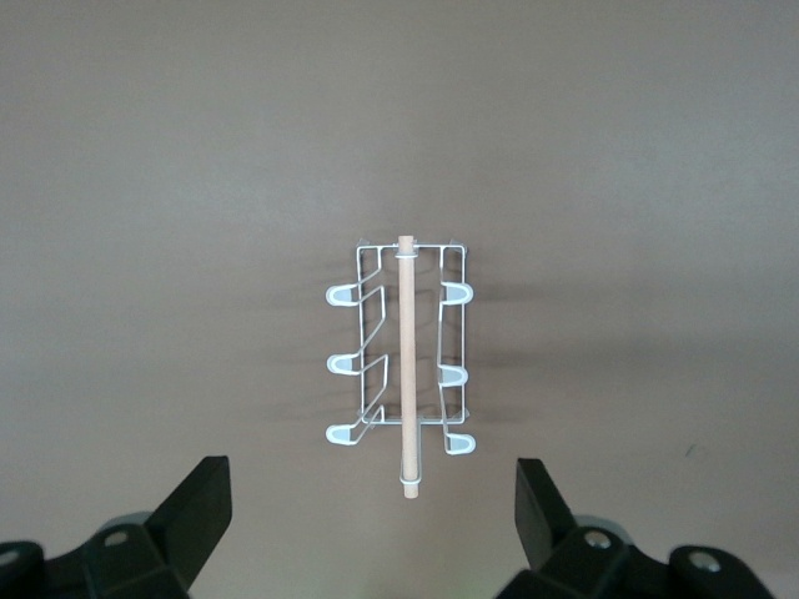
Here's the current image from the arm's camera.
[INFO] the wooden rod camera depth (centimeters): 42.7
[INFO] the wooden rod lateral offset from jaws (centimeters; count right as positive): 1.2
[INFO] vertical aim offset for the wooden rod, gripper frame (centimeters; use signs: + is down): -9.6
